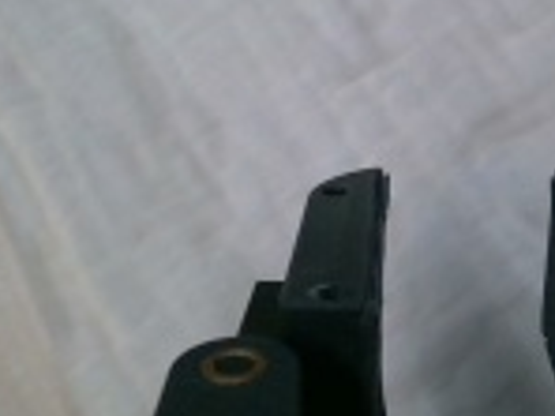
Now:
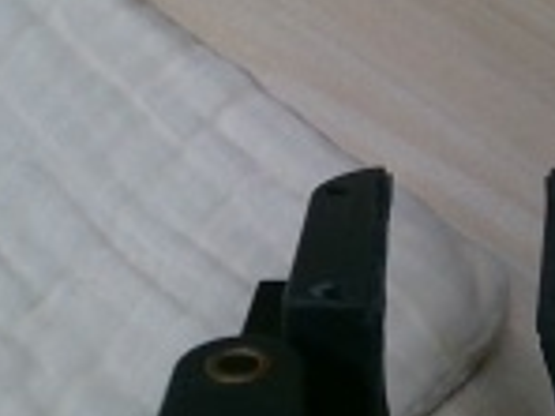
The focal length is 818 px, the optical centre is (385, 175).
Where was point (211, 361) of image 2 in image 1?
on the gripper
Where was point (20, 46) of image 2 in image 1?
out of view
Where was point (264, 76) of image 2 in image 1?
out of view
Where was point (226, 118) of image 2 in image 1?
out of view
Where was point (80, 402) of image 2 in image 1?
out of view
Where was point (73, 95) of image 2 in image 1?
out of view
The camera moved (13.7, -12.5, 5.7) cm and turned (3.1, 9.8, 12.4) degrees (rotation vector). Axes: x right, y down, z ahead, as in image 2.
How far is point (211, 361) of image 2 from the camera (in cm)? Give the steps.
Same point in image 1: it moves with the camera, so can't triangulate
Estimated depth ≈ 7.0 cm
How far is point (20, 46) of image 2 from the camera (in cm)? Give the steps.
Same point in image 1: out of view, so can't triangulate
Estimated depth ≈ 16.3 cm
